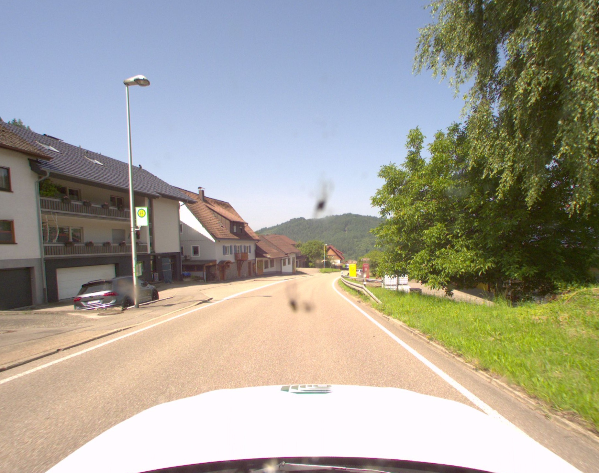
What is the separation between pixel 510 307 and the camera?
7.68 metres

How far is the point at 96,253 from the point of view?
2221 centimetres

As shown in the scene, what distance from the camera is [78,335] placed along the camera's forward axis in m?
6.76

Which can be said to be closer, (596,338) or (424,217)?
(596,338)

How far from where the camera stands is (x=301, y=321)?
8764mm

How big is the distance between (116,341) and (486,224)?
471 inches

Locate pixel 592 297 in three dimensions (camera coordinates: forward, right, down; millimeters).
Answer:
(6962, 6629, 1378)

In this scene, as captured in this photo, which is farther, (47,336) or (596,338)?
(47,336)

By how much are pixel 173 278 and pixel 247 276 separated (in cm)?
1724

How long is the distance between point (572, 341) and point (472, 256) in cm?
676

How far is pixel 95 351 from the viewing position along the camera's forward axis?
5.65 m

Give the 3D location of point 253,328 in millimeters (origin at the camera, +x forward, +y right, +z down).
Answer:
(7731, -1159, 2289)

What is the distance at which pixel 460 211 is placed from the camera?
13.9m

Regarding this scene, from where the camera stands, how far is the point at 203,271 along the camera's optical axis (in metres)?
36.7

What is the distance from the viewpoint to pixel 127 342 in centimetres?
632

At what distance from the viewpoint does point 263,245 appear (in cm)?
6097

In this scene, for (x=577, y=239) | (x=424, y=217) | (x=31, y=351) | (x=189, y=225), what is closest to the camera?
(x=31, y=351)

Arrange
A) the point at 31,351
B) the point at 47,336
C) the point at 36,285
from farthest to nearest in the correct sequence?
the point at 36,285 > the point at 47,336 > the point at 31,351

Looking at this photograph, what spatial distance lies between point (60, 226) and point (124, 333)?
18.9 m

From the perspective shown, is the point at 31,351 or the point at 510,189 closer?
the point at 31,351

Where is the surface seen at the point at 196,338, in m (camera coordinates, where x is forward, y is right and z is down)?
(6.62, -2.23, 2.18)

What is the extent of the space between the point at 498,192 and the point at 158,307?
12214 mm

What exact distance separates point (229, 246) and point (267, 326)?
121ft
